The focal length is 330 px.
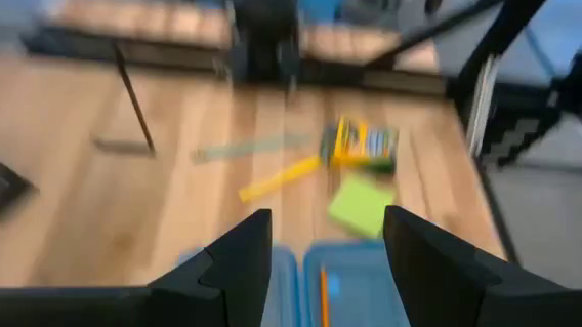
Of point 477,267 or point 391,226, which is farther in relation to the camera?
point 391,226

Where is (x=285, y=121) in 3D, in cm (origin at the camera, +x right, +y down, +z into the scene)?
(-0.9, -7.0, 55.9)

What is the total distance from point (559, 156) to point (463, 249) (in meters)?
2.265

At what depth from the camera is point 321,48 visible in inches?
26.25

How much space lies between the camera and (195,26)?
25.93 inches

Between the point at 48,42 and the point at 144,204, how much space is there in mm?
362

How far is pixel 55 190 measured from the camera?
0.281 m

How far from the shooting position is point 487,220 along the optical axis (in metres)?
0.501

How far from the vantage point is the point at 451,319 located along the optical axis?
0.068 metres

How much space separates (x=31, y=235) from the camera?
258 mm

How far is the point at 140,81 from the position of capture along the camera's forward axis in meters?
0.563

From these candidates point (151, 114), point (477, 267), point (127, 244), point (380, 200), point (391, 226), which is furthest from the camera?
point (151, 114)

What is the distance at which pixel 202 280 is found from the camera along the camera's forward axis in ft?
0.200

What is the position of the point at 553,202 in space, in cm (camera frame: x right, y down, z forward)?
(131.1, 19.5, 161.3)

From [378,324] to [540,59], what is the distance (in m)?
2.670

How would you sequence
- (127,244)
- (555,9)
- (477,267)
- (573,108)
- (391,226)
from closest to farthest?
(477,267) → (391,226) → (127,244) → (573,108) → (555,9)

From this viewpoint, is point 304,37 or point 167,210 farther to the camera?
point 304,37

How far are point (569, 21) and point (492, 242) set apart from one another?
10.424 ft

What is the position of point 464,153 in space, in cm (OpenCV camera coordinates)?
(30.5, -1.8, 57.4)

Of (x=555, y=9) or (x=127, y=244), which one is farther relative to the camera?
(x=555, y=9)

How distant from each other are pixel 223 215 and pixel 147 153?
153 mm

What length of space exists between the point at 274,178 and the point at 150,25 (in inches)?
16.07

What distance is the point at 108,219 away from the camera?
0.426 meters
